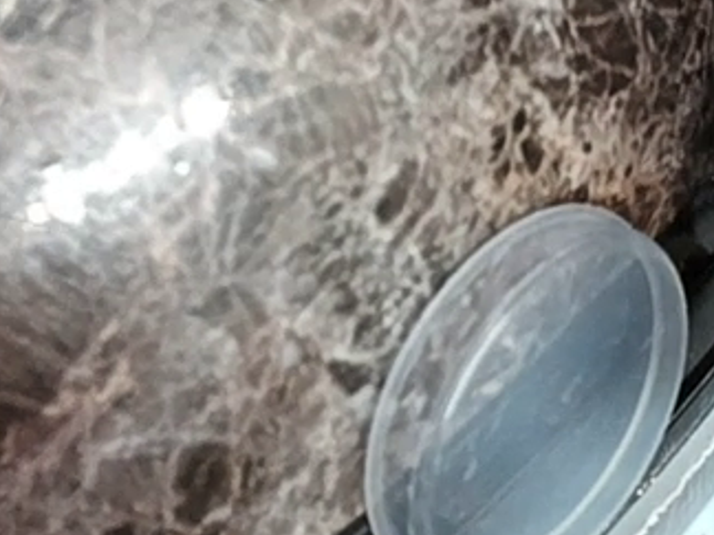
Which of these two is further from the camera: the point at (512, 234), the point at (708, 496)? Reply in plain English.
Of the point at (512, 234) and the point at (708, 496), the one sitting further away is the point at (708, 496).

I need to know: is the point at (624, 289) nearer the camera than the point at (261, 247) is?
no

Could you estimate how far the point at (131, 362) is from the camera? Reply in plain English.
The camera sees the point at (131, 362) at a depth of 74 millimetres.

Length of the straight line joining the point at (131, 362) and the point at (488, 527)? Reply in plain English.
The Euclidean distance from the point at (131, 362) to the point at (488, 527) measures 65 millimetres.

Given 200 millimetres, is the point at (488, 527) nearer the camera than that?
yes

Not the pixel distance, the real one: how far is the point at (545, 381) from the point at (708, 496)? Reply in plain English.
Between the point at (545, 381) and the point at (708, 496), the distance is 91 millimetres.

Depth reading at the point at (545, 381)? Reply in plain English.
Measured from the camera, the point at (545, 381) is 113 millimetres away.

The point at (624, 289) is how far from the point at (512, 234)? Reply in plain English.
As the crow flies, the point at (512, 234) to the point at (624, 289) is 29 millimetres.

